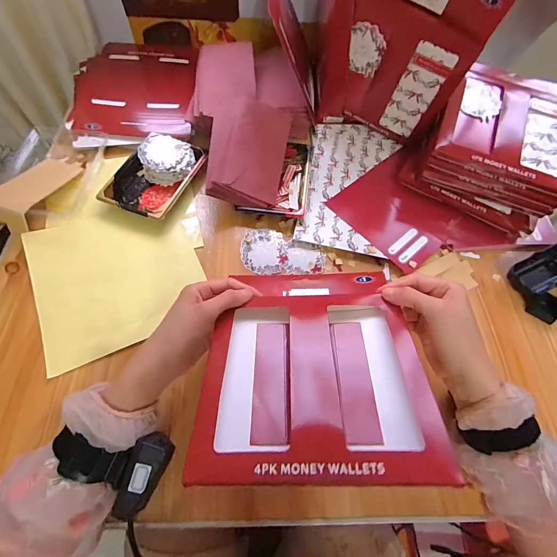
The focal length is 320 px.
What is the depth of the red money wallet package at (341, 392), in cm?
31.2
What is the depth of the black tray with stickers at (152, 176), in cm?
51.7
